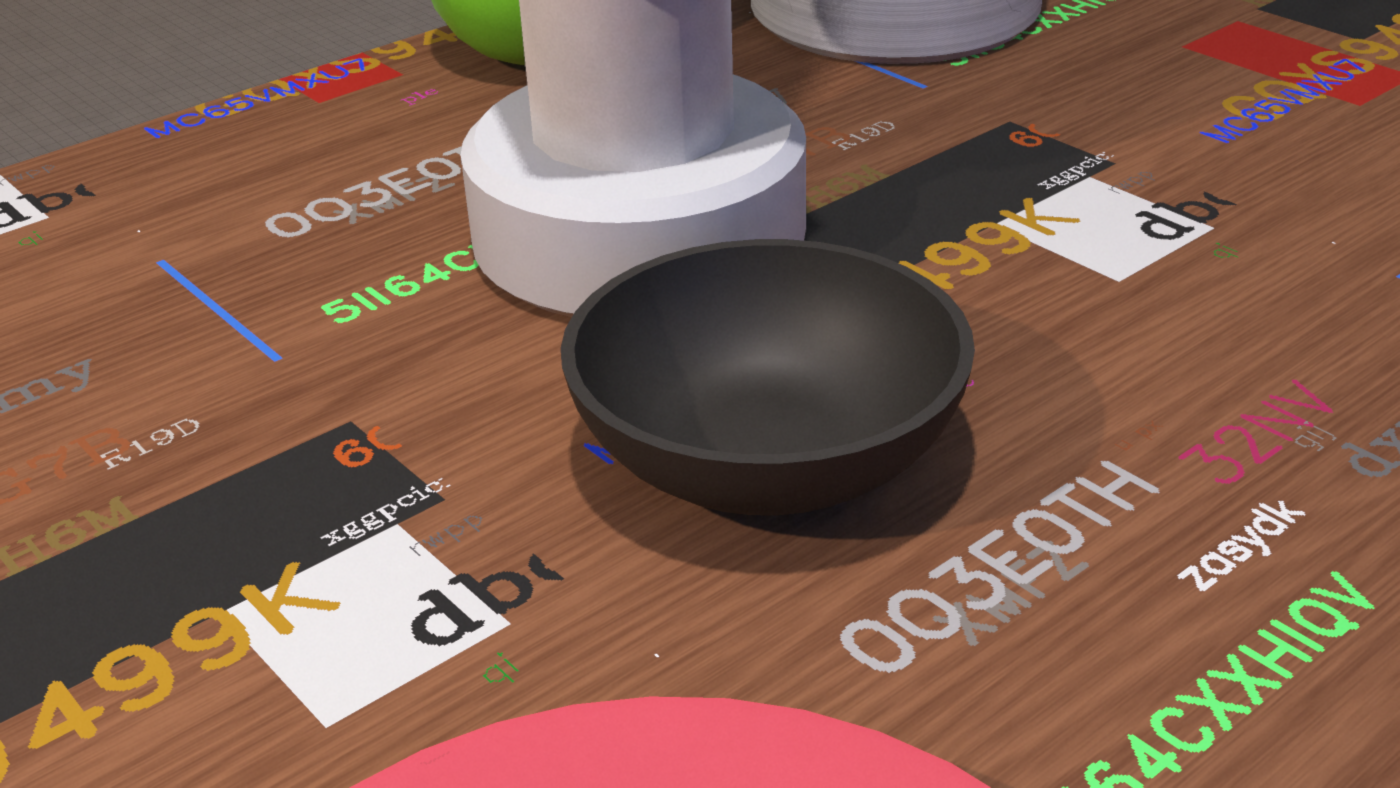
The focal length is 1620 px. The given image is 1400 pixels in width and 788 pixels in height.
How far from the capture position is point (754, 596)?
32.6cm

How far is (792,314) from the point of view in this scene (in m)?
0.386

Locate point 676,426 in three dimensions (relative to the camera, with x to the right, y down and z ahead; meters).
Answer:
(-0.005, 0.007, 0.369)

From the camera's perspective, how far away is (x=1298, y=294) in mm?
414

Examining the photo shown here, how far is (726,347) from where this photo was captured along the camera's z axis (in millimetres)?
386

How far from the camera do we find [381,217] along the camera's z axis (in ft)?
1.526

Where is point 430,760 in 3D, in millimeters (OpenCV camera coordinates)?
(-45, 61, 271)

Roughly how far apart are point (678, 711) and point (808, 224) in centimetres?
20.5

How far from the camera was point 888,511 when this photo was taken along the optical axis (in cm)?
34.7

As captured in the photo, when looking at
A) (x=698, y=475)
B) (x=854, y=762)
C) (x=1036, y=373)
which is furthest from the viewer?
(x=1036, y=373)

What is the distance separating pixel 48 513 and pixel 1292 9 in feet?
1.452

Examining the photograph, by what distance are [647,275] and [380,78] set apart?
0.694 feet

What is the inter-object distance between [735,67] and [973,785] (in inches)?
13.12

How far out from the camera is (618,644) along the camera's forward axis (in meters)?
0.316

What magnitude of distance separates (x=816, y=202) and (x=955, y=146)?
0.055m

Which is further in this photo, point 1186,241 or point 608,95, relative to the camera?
point 1186,241

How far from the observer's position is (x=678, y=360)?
38.1cm

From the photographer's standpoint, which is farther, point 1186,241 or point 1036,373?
point 1186,241

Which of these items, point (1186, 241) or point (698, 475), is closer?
point (698, 475)

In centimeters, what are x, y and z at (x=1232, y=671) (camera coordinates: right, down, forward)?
(10.0, 5.2, 30.5)

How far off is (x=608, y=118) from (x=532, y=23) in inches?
1.17

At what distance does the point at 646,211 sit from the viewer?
1.291ft

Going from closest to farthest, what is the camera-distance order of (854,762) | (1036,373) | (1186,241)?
(854,762), (1036,373), (1186,241)
